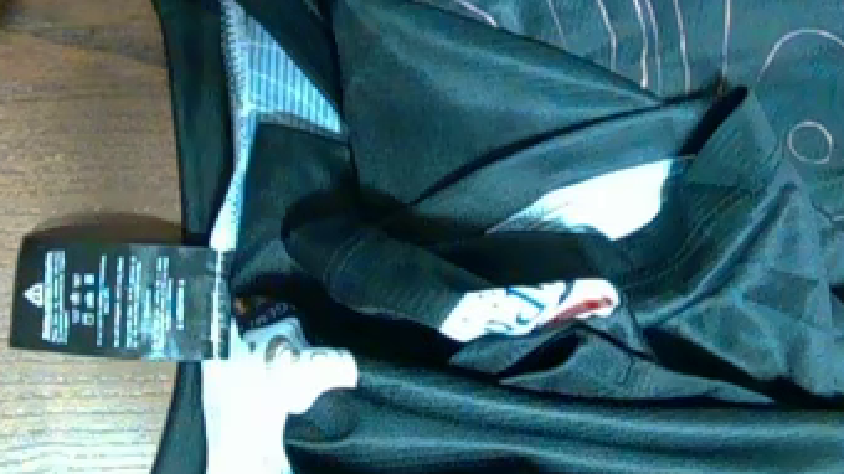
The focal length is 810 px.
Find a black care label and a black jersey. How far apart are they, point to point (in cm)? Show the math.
Black care label: at (117, 301), depth ≈ 20.6 cm
Black jersey: at (768, 380), depth ≈ 24.6 cm
Difference in the image plane ≈ 18.9 cm
Depth difference = 24.6 − 20.6 = 4.0 cm
Straight-line distance = √(difference in the image plane² + depth difference²) = √(18.9² + 4.0²) = 19.3 cm
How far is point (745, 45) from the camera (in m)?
0.244
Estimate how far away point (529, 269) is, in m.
0.225
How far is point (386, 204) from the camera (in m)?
0.226
